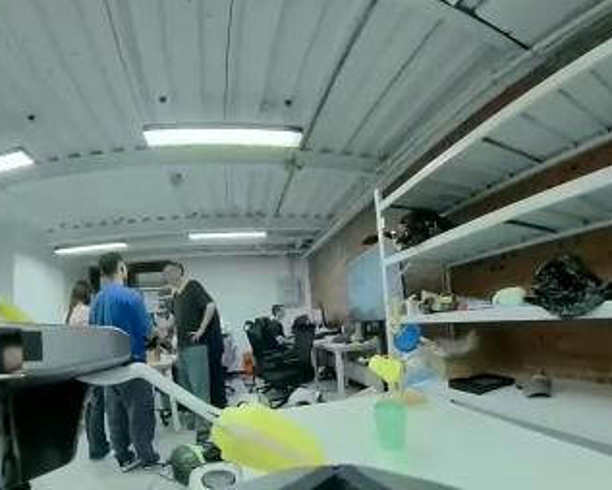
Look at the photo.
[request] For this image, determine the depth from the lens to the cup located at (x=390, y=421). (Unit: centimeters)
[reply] 48.0 centimeters.
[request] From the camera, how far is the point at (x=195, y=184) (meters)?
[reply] 3.855 meters.
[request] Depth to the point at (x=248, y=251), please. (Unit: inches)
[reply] 236.7 inches.
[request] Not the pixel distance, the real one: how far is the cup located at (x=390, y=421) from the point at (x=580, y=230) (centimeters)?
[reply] 154.7 centimeters.
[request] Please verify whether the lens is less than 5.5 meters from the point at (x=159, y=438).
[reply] Yes.
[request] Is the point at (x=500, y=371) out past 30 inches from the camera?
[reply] Yes.
